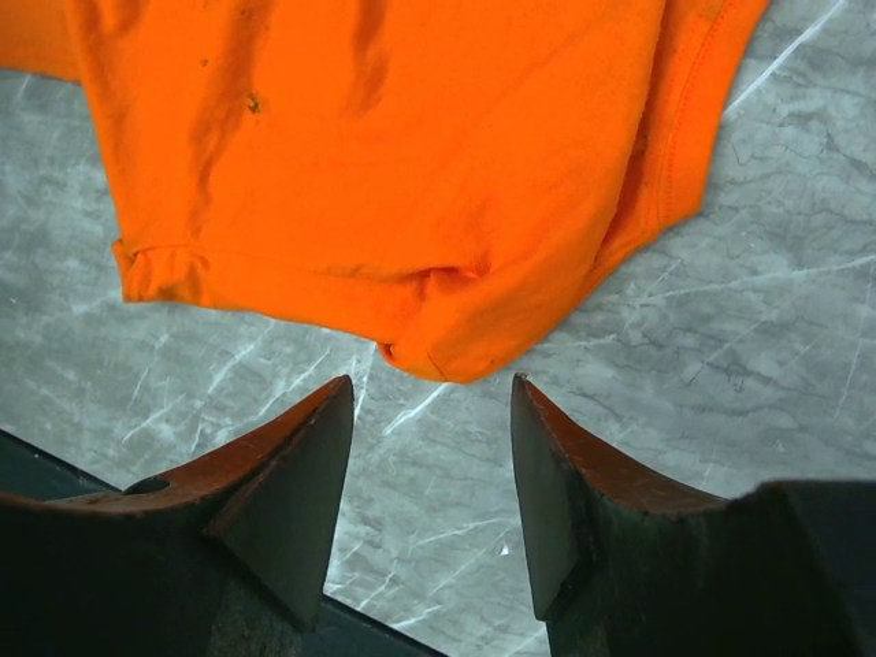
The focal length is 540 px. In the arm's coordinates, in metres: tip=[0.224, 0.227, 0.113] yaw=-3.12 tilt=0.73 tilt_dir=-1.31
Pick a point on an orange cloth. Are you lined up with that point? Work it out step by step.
Orange cloth: pixel (415, 177)
Going straight down, the gripper lands at: (476, 339)
Error right in the image ~ -0.029 m
Error up in the image ~ 0.067 m
Image right, in the arm's axes = (cos(yaw), sin(yaw)) = (cos(-3.12), sin(-3.12)) = (-1.000, -0.022)
Image up, in the arm's axes = (-sin(yaw), cos(yaw)) = (0.022, -1.000)
Move = error right * image right + error up * image up = -0.029 * (-1.000, -0.022) + 0.067 * (0.022, -1.000) = (0.030, -0.066) m
Goal = tip + move = (0.224, 0.227) + (0.030, -0.066) = (0.254, 0.161) m
Distance to move = sqrt(0.030**2 + (-0.066)**2) = 0.072 m
Lined up (within 0.02 m)? 0.072 >= 0.02, so no
